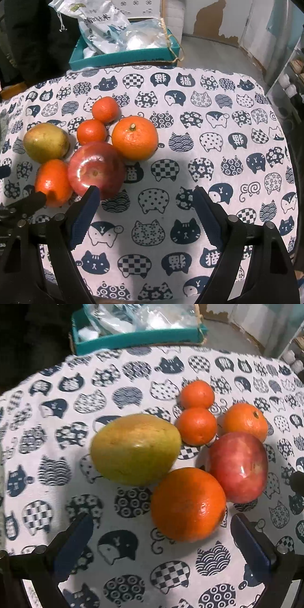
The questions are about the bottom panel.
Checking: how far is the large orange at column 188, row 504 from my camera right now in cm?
12.2 cm
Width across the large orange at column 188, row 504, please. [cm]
6.3 cm
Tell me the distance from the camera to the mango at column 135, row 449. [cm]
11.9 cm
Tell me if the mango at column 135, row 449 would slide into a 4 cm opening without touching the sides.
No
